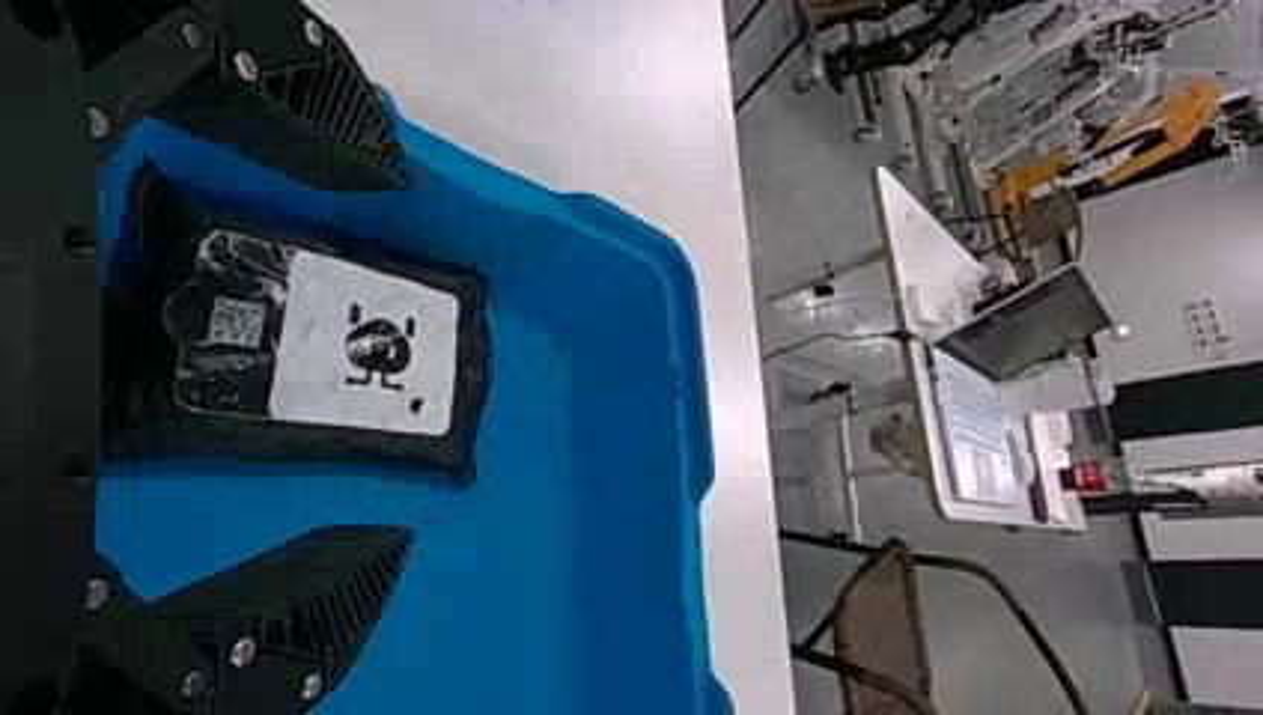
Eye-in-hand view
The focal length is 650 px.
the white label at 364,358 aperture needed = 6.0cm
